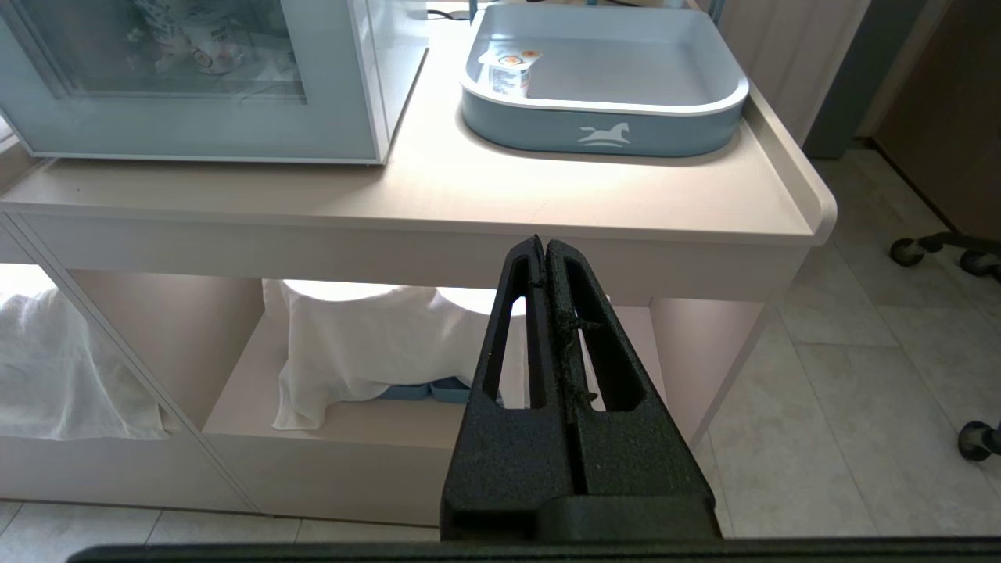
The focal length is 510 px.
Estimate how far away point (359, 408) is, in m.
0.890
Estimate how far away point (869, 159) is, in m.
2.038
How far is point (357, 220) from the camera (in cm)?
49.5
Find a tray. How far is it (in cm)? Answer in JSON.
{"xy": [637, 84], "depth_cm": 70.1}
